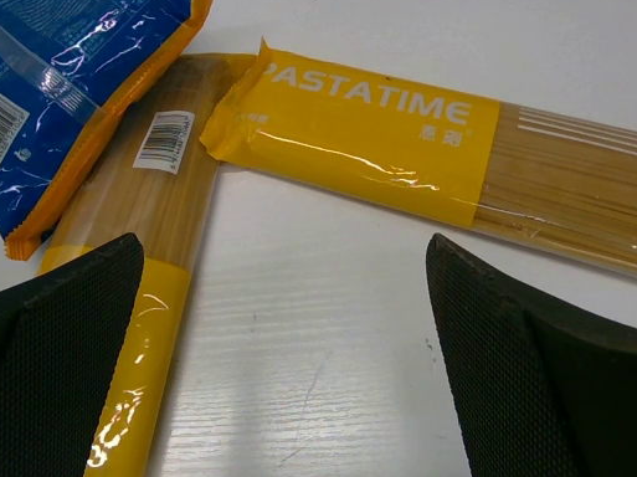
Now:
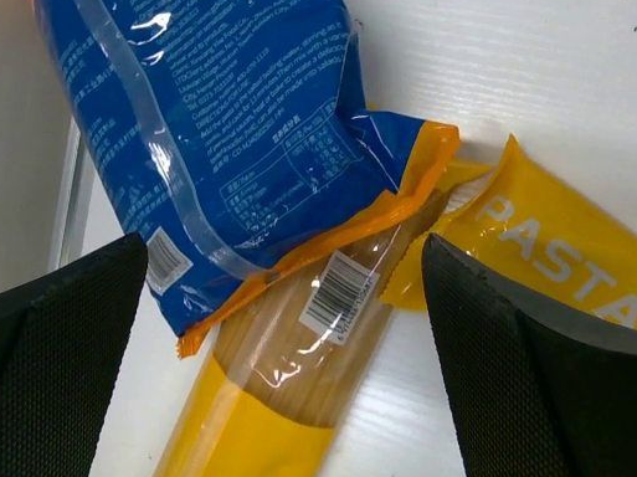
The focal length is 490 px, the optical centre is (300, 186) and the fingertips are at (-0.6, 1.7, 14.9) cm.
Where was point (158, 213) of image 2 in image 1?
out of view
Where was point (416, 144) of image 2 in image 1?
out of view
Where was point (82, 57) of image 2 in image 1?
out of view
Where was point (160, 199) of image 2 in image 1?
out of view
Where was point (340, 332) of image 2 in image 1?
[171, 161]
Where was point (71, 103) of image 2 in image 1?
out of view
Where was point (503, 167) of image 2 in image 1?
[263, 52]
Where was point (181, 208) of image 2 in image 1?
[20, 66]
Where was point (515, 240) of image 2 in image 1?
[284, 78]
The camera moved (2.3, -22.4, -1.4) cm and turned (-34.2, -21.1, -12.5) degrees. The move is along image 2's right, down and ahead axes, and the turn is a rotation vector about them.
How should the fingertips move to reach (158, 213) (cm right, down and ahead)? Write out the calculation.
Same point in image 1: out of view, so can't triangulate
Estimated depth ≈ 21.5 cm
Right of the camera = (x - centre x) * depth / focal length = (158 - 300) * 21.5 / 490 = -6.2 cm
Down from the camera = (y - centre y) * depth / focal length = (213 - 186) * 21.5 / 490 = 1.2 cm
From the fingertips = (right, down, depth) - fingertips = (-6.2, 1.2, 21.5) - (-0.6, 1.7, 14.9) = (-5.6, -0.5, 6.6) cm
Between the fingers? no
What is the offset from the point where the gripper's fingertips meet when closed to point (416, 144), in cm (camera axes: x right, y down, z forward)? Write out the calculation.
Same point in image 1: out of view, so can't triangulate
Estimated depth ≈ 16.8 cm
Right of the camera = (x - centre x) * depth / focal length = (416 - 300) * 16.8 / 490 = 4.0 cm
Down from the camera = (y - centre y) * depth / focal length = (144 - 186) * 16.8 / 490 = -1.4 cm
From the fingertips = (right, down, depth) - fingertips = (4.0, -1.4, 16.8) - (-0.6, 1.7, 14.9) = (4.6, -3.1, 1.9) cm
Between the fingers? no
